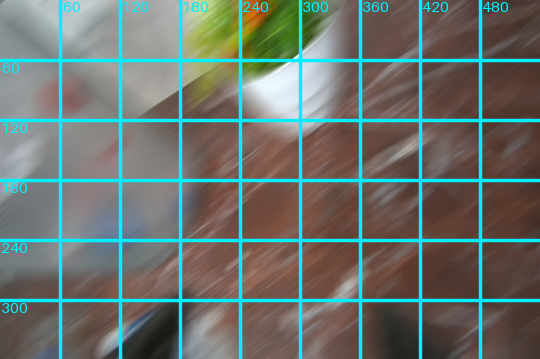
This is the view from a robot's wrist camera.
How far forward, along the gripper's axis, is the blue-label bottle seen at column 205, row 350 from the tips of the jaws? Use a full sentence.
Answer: Looking down the gripper's axis, the fingertips are behind the blue-label bottle seen at column 205, row 350 by 6.7 cm.
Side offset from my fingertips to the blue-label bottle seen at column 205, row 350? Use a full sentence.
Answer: Seen from the wrist camera, the blue-label bottle seen at column 205, row 350 is offset from the fingertips by 7.5 cm to the left.
